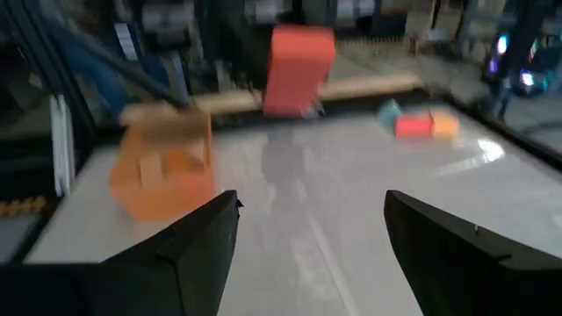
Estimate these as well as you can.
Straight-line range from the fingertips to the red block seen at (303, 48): 0.071 m.
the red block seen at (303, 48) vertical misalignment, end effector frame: 0.057 m up.
